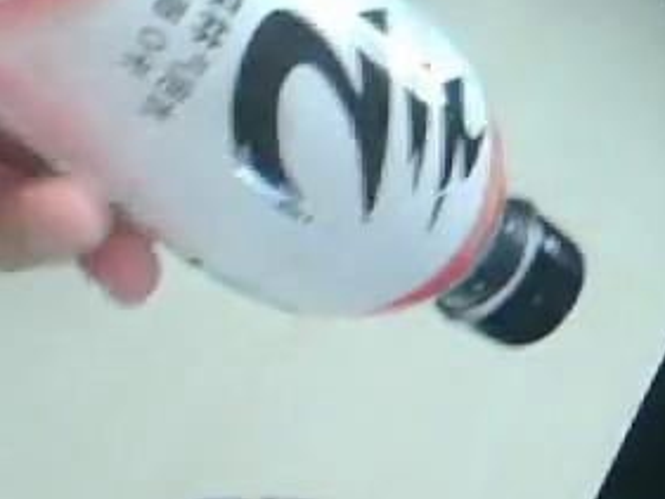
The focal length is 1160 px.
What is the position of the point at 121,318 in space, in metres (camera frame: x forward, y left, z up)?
(0.362, 0.066, -0.022)

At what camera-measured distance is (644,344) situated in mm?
560

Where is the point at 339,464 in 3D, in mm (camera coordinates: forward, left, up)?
(413, -2, -77)

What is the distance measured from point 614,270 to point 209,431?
0.250 metres

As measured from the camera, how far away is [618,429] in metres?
0.533

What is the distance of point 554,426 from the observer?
0.502 metres

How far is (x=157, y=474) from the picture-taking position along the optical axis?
14.22 inches

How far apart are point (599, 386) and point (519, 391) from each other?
2.26 inches

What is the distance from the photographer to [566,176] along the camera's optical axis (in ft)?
1.771

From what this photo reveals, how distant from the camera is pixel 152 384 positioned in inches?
14.40

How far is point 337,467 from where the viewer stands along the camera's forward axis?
413mm

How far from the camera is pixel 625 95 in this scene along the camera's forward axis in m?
0.585

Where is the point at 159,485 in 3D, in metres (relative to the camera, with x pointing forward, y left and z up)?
(0.360, 0.054, -0.074)

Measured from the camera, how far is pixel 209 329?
38.5 cm
